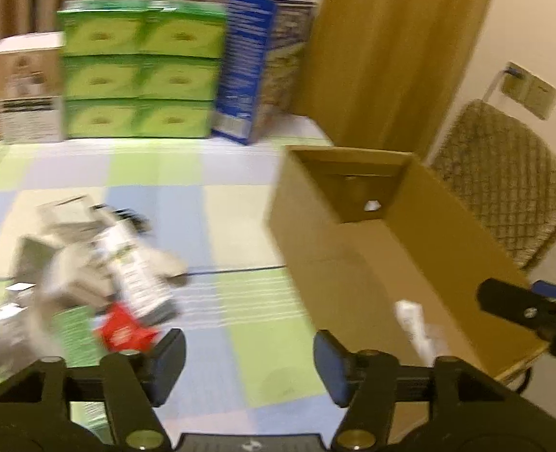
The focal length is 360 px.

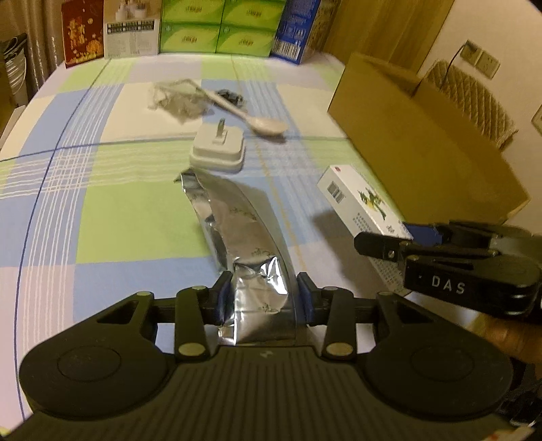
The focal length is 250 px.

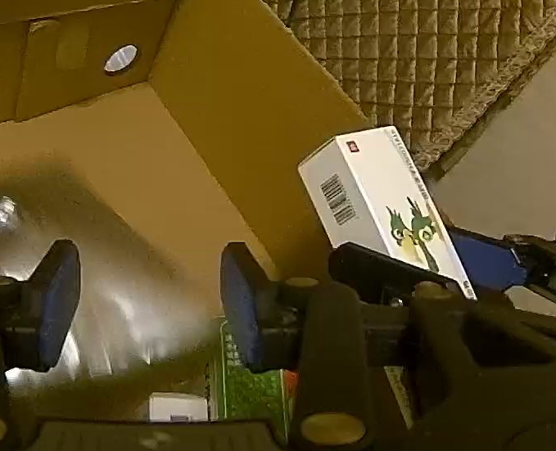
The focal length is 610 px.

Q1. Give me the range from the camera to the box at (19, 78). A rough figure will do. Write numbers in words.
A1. three hundred twenty-nine millimetres

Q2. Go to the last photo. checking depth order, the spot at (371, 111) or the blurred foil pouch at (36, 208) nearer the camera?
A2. the blurred foil pouch at (36, 208)

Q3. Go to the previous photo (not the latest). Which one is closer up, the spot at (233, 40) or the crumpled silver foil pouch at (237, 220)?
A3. the crumpled silver foil pouch at (237, 220)

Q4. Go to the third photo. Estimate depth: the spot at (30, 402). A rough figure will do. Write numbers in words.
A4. two hundred ninety-one millimetres

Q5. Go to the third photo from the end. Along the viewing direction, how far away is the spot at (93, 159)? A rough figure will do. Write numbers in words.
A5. five hundred thirty-six millimetres

